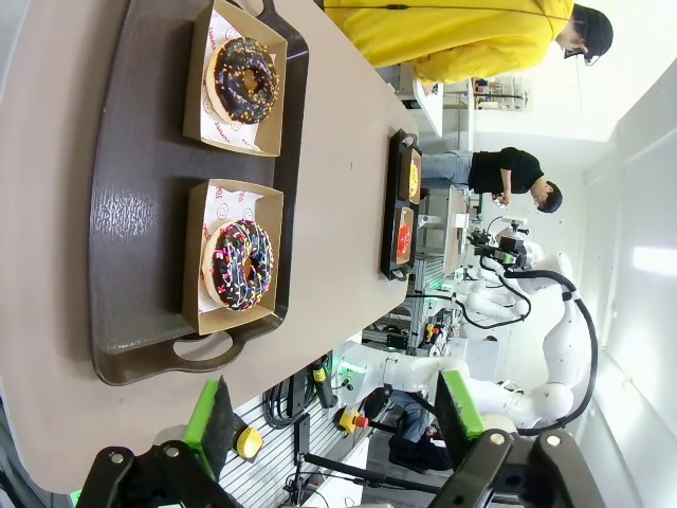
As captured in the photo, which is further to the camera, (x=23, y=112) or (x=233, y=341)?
(x=233, y=341)

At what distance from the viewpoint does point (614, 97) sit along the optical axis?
11.503 feet

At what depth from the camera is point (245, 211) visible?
1.335ft

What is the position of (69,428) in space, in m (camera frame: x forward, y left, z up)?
(0.236, 0.219, -0.138)

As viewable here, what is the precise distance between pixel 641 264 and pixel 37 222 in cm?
403.3

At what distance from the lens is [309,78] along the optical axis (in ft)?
1.750

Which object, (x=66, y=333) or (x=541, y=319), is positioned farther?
(x=541, y=319)

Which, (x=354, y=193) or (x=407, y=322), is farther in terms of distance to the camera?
(x=407, y=322)

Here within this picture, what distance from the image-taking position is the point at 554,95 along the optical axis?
398.9 centimetres

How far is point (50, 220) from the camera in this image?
0.220m

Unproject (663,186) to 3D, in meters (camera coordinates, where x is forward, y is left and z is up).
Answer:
(2.441, -2.872, 0.634)

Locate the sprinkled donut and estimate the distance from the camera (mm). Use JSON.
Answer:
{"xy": [238, 265], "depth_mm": 367}

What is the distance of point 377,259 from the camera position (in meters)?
0.916

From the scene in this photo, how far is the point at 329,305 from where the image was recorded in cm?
69.1

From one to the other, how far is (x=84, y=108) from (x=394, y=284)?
93.6 centimetres

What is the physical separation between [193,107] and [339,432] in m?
1.204

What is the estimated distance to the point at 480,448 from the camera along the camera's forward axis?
91mm

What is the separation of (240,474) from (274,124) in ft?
2.284
